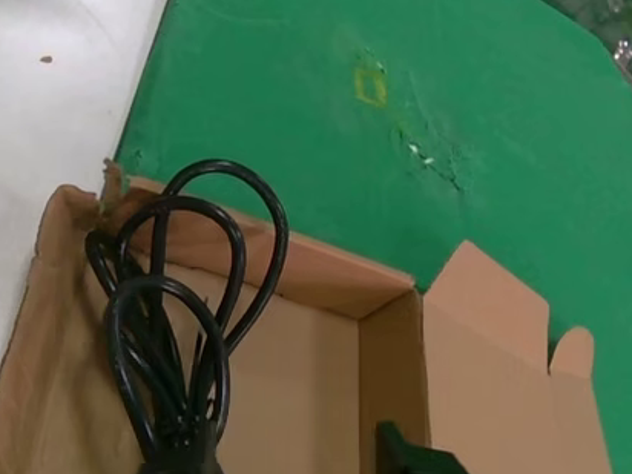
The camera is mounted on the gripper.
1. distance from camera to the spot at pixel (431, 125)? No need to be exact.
Close to 53 cm.
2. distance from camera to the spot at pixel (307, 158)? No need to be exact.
Close to 43 cm.
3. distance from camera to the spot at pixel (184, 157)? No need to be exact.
Close to 37 cm.
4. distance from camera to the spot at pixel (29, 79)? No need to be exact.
Close to 34 cm.
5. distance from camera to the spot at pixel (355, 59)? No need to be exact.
Close to 51 cm.
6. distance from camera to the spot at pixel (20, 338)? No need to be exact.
Close to 23 cm.
